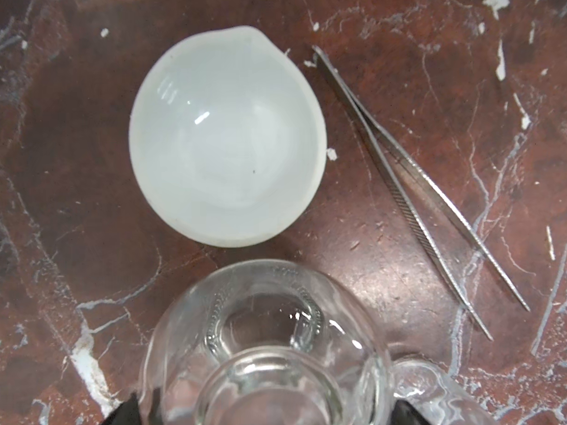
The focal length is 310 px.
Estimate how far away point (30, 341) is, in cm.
14.0
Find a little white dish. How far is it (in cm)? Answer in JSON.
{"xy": [227, 121], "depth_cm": 11.2}
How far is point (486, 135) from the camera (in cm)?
13.0
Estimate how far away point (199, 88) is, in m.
0.106
